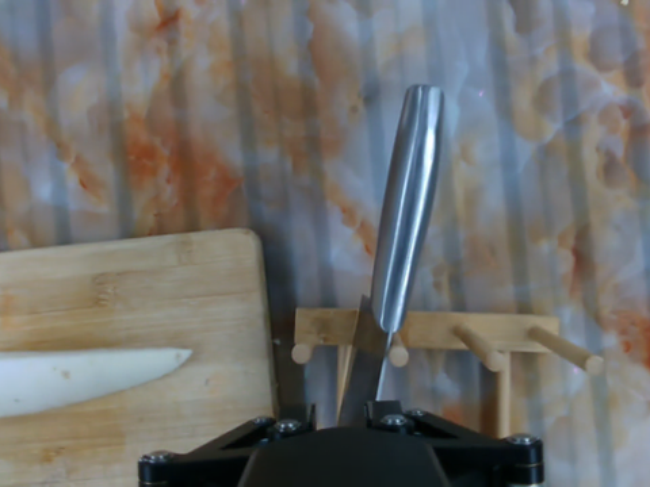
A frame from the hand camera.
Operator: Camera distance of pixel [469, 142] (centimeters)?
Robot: about 37.7 cm
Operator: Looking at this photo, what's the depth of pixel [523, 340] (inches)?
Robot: about 14.2 in
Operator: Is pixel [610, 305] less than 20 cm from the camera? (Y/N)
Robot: N
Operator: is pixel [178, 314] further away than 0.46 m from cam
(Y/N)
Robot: N
